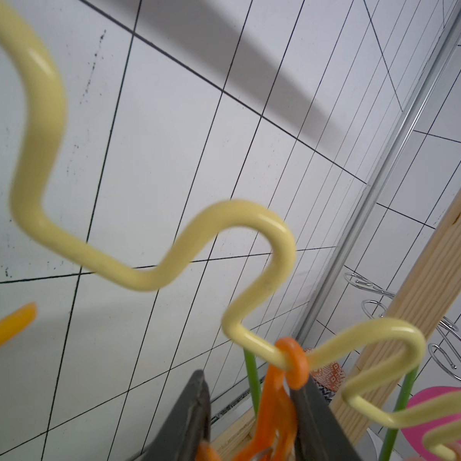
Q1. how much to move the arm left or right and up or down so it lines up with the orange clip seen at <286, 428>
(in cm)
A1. 1.5 centimeters right; 0.8 centimeters down

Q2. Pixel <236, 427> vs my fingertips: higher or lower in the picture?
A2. lower

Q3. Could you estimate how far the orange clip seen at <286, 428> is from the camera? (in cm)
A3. 8.8 centimeters

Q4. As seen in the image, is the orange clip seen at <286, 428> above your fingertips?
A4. no

